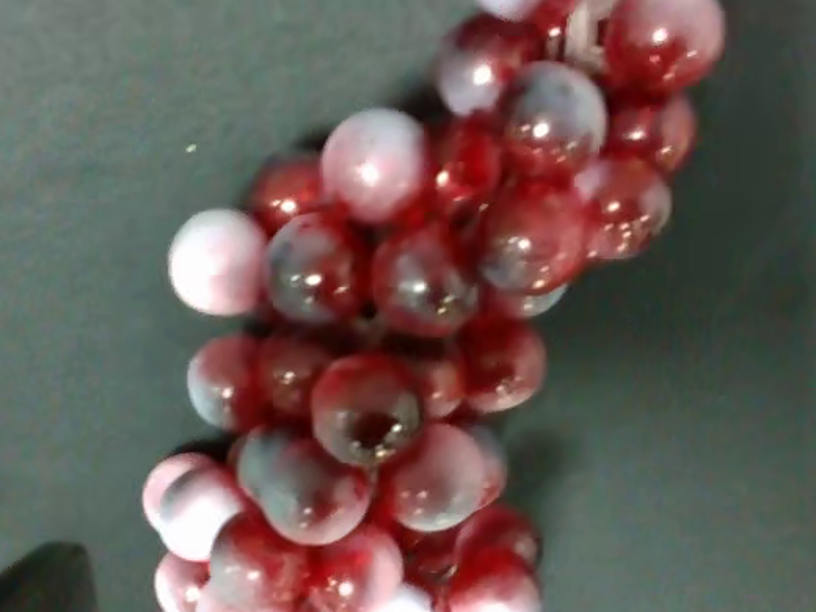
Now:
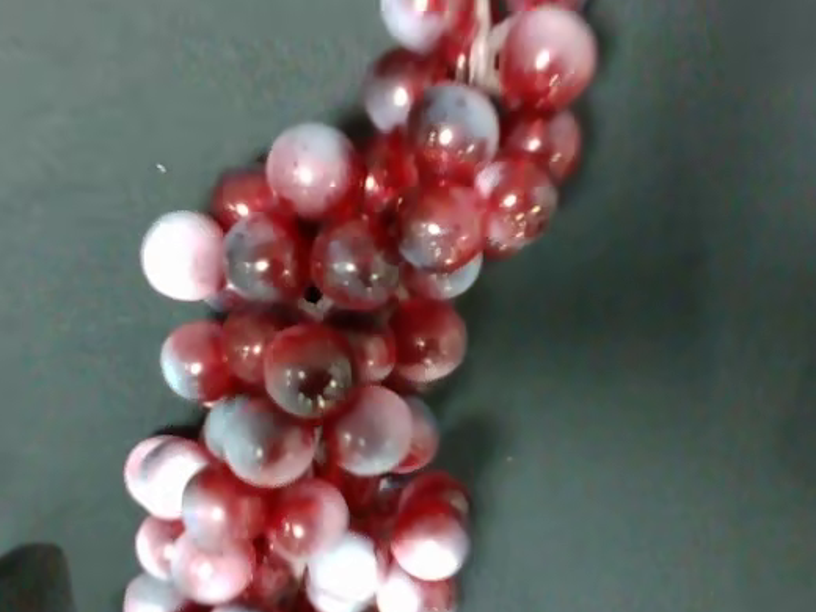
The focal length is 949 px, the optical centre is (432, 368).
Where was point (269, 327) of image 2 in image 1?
[317, 350]
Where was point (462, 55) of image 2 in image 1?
[557, 25]
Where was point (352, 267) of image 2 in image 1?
[422, 287]
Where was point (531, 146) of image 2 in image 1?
[635, 136]
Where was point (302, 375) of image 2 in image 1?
[357, 419]
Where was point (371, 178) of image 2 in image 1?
[444, 173]
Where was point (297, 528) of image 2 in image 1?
[344, 585]
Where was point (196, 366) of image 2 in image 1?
[229, 391]
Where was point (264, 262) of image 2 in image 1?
[315, 277]
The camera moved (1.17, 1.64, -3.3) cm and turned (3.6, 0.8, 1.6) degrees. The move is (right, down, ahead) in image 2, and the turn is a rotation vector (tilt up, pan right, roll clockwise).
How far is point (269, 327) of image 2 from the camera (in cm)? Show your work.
In image 1: (317, 350)
Lens distortion: small
Corrected for the turn = (317, 350) rotated by (-3.6, -0.8, -1.6) degrees = (304, 413)
Shift in y = 413 − 327 = 86 px
Pixels from centre = 413 − 368 = 45 px
Depth = (focal length × move down − pixels from centre × move ahead) / shift = (949 × 1.64 − 45 × (-3.3)) / 86 = (1556.36 − (-148.5)) / 86 = 1704.86 / 86 = 19.8 cm
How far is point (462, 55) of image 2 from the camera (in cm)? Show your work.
In image 1: (557, 25)
Lens distortion: small
Corrected for the turn = (557, 25) rotated by (-3.6, -0.8, -1.6) degrees = (533, 88)
Shift in x = 533 − 462 = 71 px
Pixels from centre = 533 − 432 = 101 px
Depth = (focal length × move right − pixels from centre × move ahead) / shift = (949 × 1.17 − 101 × (-3.3)) / 71 = (1110.33 − (-333.3)) / 71 = 1443.63 / 71 = 20.3 cm
